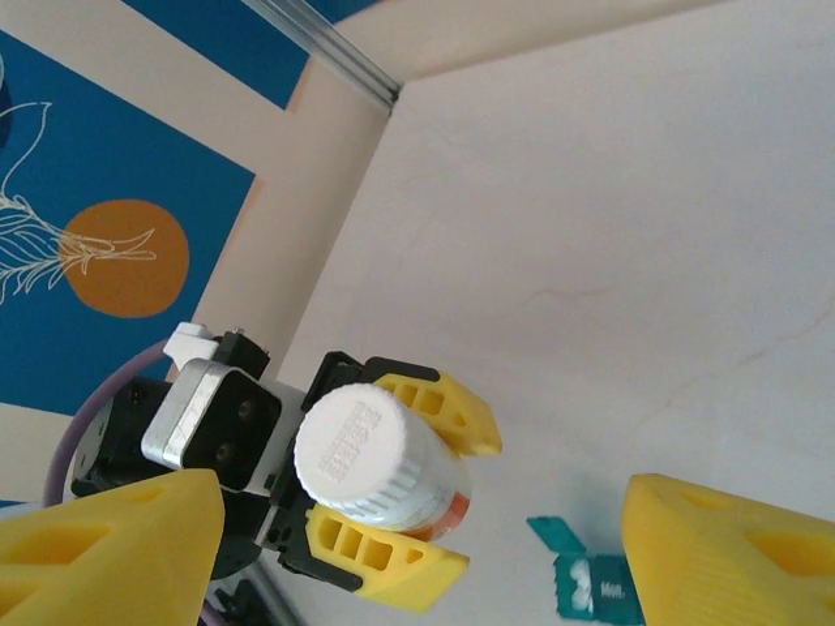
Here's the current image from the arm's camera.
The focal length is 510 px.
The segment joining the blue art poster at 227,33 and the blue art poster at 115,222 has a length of 30.6 cm.
